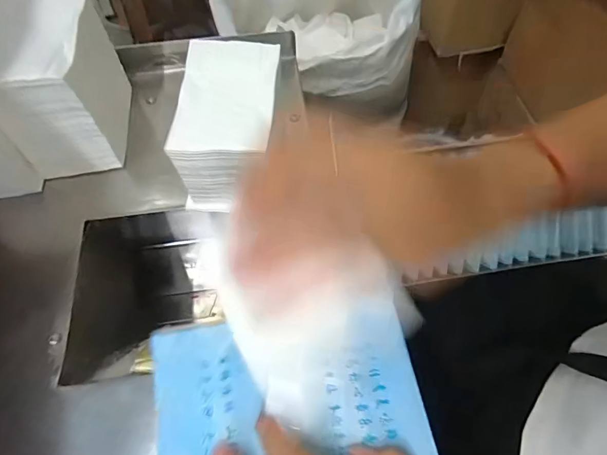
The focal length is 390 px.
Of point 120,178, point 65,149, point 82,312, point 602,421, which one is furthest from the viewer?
point 82,312

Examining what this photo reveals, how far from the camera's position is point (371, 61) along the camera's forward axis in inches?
24.04

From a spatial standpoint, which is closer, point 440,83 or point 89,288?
point 89,288

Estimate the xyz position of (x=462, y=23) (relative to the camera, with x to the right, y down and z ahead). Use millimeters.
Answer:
(365, -468, 898)

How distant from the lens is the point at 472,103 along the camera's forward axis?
44.24 inches

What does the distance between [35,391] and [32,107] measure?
192mm

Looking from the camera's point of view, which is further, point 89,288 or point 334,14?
point 334,14

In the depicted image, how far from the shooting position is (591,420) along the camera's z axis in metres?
0.273

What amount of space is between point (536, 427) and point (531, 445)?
0.045ft

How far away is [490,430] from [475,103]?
988mm

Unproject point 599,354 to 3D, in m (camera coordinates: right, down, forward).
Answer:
(0.229, 0.098, 0.303)

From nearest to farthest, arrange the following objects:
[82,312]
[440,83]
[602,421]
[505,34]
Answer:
[602,421], [82,312], [505,34], [440,83]

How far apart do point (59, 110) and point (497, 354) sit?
433 millimetres

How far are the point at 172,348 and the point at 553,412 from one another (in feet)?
0.928

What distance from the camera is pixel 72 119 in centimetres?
28.5

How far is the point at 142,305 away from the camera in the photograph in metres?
0.425

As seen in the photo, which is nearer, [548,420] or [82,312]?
[548,420]

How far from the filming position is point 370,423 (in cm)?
23.3

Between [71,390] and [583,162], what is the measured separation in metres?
0.380

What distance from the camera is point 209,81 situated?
27.8 centimetres

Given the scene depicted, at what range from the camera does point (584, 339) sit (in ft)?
1.050

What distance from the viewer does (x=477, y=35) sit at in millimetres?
915

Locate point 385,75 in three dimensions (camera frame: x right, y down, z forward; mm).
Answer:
(134, -249, 641)
